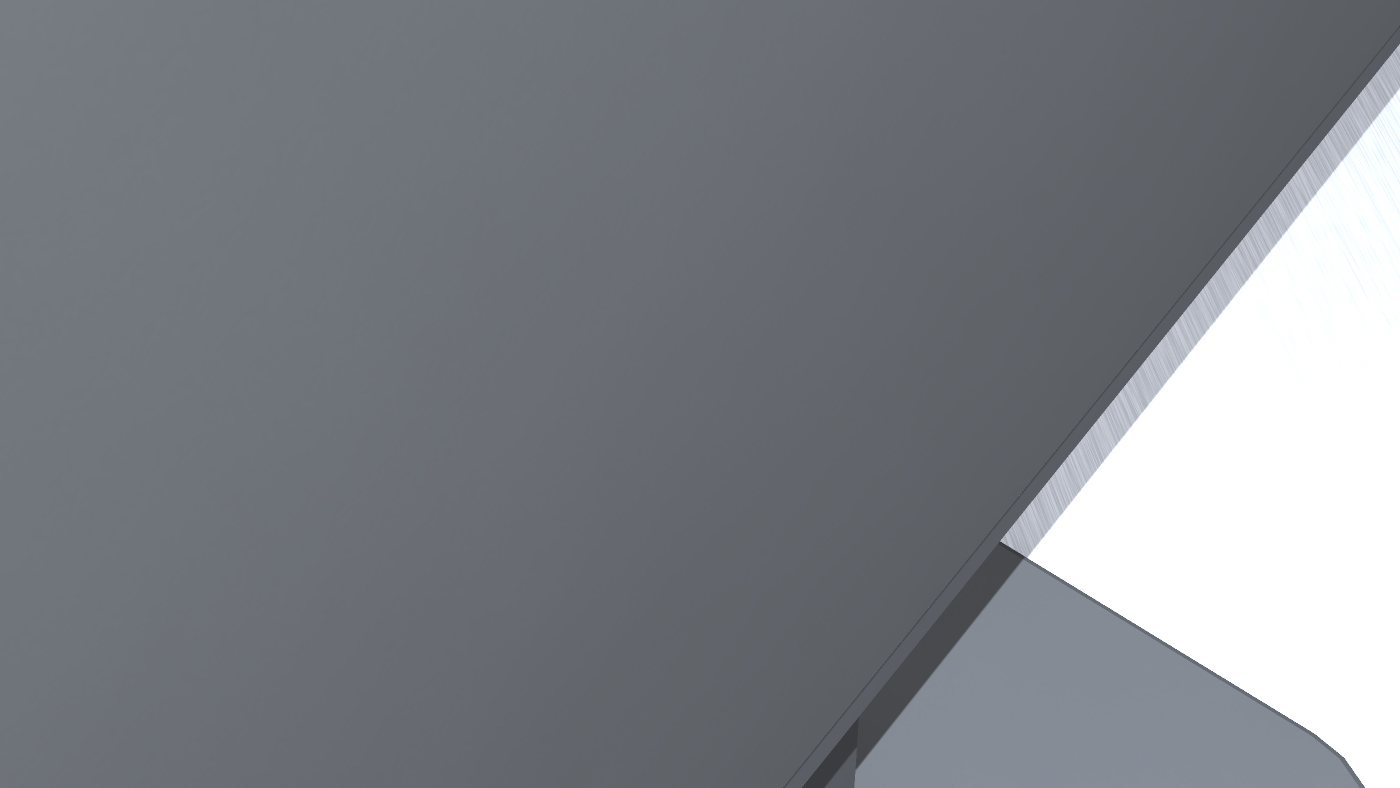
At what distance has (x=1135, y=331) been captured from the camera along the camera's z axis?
0.419 meters

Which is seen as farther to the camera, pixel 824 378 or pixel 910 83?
pixel 824 378

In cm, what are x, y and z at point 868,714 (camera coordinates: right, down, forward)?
(3.7, 7.0, 50.4)

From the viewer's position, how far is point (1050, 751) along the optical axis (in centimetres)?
49.8

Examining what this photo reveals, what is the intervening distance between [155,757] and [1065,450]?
251mm

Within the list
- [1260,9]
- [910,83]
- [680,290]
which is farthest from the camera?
[1260,9]

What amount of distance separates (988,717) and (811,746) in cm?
13.1

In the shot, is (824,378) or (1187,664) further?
(1187,664)

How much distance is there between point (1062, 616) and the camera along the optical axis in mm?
517

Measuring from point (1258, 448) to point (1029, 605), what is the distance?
0.077 m

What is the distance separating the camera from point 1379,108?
613 millimetres

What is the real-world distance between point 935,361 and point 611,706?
7.4 cm

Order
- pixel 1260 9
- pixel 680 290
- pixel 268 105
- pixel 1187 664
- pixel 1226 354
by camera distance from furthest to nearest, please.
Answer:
pixel 1226 354 → pixel 1187 664 → pixel 1260 9 → pixel 680 290 → pixel 268 105

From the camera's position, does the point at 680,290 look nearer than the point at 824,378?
Yes

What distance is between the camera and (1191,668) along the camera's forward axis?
0.508m

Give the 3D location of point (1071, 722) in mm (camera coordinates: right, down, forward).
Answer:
(81, 72, 502)

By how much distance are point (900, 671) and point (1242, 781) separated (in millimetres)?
77

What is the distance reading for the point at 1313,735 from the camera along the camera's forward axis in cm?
49.9

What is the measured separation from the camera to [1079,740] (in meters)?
0.499

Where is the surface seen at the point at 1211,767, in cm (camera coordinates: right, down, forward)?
(11.0, 8.0, 49.5)

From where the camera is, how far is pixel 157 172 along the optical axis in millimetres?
160

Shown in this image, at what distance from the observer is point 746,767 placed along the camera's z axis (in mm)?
356

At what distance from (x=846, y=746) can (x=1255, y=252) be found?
21.2 cm
